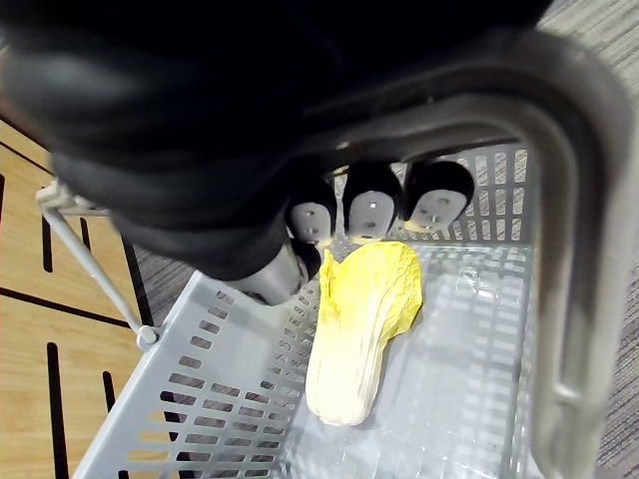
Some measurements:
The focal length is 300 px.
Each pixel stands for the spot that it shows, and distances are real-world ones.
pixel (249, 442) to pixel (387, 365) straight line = 15.1 cm.
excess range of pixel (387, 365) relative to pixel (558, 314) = 24.2 cm.
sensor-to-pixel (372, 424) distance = 29.1 cm.
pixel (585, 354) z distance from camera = 6.4 cm.
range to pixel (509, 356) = 26.8 cm.
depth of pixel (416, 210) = 9.6 cm.
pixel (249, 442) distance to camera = 28.1 cm.
